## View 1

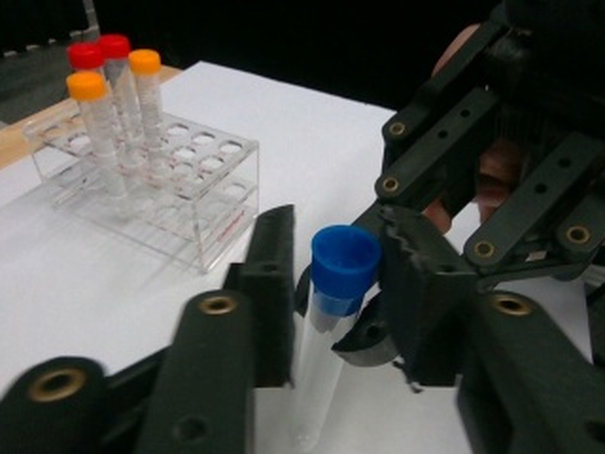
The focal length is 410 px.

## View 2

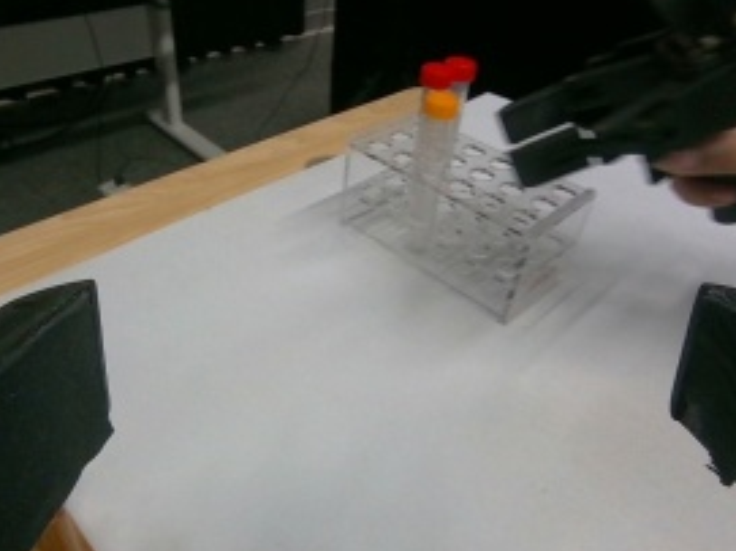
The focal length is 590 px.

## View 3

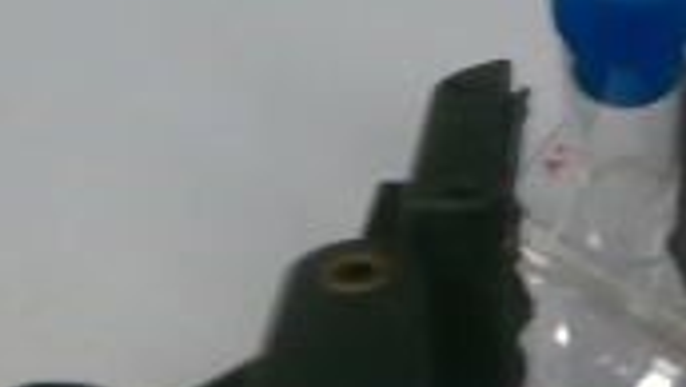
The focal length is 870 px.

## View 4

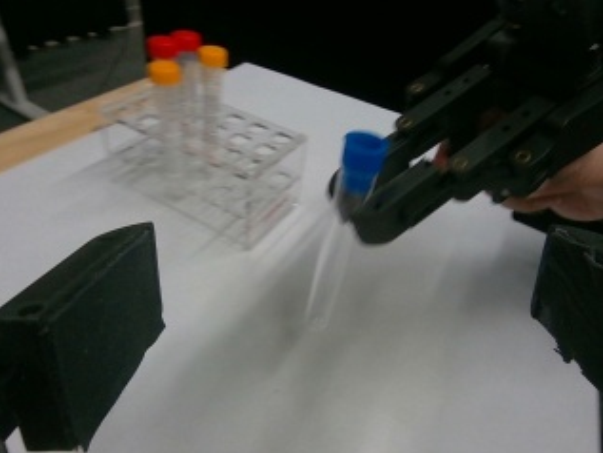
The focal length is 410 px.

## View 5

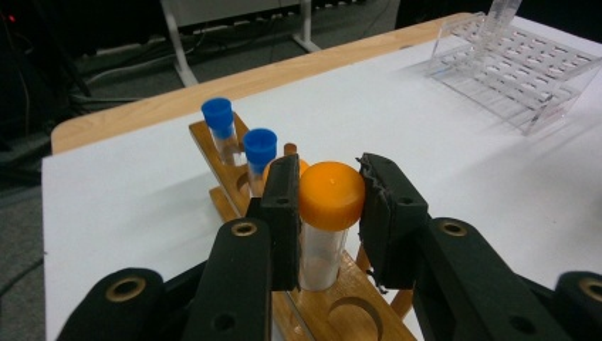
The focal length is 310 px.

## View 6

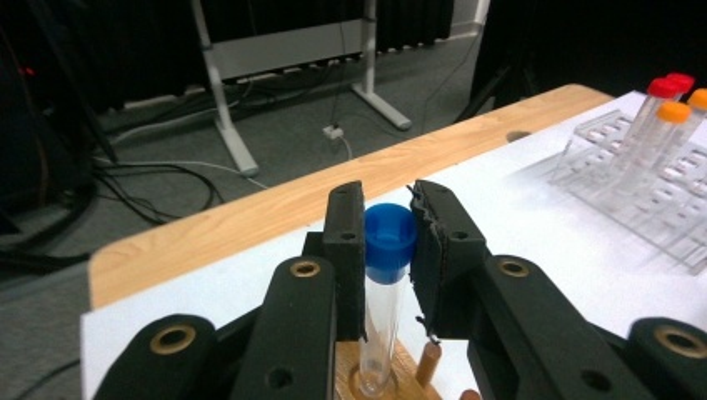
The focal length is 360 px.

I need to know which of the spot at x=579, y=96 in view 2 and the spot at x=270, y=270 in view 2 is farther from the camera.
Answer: spot at x=270, y=270 in view 2
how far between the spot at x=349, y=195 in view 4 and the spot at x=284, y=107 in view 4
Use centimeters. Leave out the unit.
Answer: 40.5
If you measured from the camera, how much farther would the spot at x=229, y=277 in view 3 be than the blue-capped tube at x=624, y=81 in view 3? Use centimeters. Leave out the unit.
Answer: 12.8
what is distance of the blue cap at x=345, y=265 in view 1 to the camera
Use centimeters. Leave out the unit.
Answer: 9.7
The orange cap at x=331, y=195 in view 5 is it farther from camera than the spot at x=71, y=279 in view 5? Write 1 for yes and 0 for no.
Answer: 0
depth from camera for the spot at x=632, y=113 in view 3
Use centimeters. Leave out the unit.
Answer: 7.5
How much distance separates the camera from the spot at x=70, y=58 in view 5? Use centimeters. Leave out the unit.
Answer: 122.2
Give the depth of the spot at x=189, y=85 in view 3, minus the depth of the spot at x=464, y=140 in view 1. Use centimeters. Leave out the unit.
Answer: 9.4
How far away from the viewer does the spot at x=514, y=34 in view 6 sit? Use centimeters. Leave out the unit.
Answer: 138.1
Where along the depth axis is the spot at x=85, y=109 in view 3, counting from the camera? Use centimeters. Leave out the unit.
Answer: 23.0
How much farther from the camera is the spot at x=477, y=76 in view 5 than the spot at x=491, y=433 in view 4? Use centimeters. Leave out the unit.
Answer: 13.3
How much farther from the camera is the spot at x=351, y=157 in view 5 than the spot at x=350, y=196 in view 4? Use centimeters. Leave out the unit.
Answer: 15.9
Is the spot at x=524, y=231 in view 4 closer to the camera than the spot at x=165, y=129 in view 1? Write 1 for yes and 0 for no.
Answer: 0
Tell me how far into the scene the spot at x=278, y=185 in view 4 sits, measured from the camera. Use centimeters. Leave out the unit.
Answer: 34.1
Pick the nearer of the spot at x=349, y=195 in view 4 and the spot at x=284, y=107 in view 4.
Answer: spot at x=349, y=195 in view 4
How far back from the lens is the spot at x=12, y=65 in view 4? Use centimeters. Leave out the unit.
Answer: 150.6
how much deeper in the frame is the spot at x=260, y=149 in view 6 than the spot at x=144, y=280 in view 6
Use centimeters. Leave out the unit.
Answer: 124.7
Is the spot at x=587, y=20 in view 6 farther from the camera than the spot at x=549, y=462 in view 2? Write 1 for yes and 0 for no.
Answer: 1
